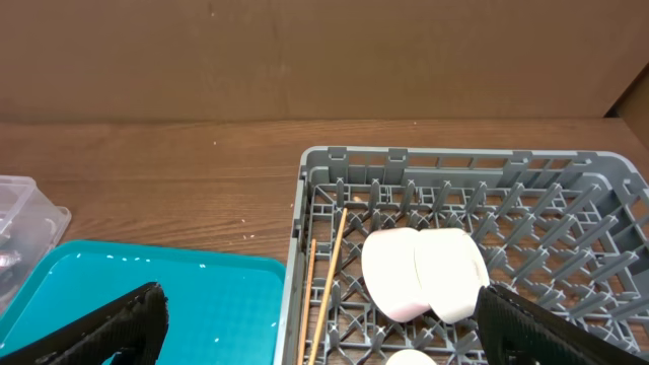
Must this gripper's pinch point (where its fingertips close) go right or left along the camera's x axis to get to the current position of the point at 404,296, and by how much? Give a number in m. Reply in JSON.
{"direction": "right", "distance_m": 0.095}

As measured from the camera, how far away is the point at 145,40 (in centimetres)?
58.8

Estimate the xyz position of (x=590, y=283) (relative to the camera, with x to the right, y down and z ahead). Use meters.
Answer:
(0.381, 0.145, 0.461)

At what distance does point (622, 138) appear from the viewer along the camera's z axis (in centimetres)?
64.1

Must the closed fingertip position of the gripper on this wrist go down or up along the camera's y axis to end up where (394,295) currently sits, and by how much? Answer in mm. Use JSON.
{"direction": "down", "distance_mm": 97}

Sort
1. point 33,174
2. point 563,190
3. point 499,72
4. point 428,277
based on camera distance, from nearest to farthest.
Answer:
1. point 428,277
2. point 563,190
3. point 499,72
4. point 33,174

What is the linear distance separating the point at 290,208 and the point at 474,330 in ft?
1.090

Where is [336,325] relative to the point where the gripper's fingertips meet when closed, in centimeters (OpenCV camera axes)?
(1.9, 14.9, 32.1)

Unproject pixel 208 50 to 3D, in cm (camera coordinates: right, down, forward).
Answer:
(-20.7, -24.0, 59.8)

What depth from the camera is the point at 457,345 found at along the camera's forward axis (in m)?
0.417

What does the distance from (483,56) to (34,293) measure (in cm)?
83.7

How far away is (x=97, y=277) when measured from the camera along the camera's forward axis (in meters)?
0.514

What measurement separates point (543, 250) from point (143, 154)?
2.388 ft

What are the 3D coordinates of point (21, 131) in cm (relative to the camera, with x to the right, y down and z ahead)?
(-68.9, -11.5, 74.9)

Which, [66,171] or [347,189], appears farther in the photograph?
[66,171]

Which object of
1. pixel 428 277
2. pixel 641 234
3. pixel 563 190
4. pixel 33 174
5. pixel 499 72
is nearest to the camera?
pixel 428 277

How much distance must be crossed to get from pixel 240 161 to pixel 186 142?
0.141 m

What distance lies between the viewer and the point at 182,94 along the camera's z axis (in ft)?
2.239

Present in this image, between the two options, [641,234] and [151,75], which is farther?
[151,75]

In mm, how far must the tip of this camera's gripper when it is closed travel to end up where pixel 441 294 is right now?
321

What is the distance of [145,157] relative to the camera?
0.677 metres

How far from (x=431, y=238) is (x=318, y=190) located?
0.745 feet

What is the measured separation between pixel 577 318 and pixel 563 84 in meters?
0.432

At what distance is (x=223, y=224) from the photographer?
56.8 cm

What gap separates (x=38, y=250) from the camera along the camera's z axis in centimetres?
52.4

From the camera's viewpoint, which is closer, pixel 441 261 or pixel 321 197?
pixel 441 261

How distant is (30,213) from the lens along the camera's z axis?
50.3 centimetres
